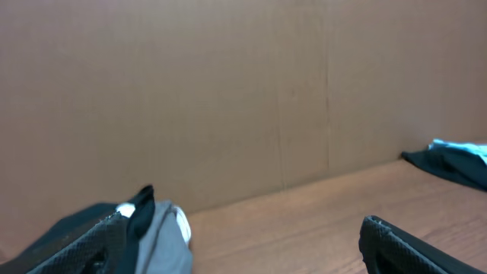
- What's the straight-line gap from fingertip to the fabric @ (x=164, y=253)? Give it in m. Leave out the unit.
= 0.370
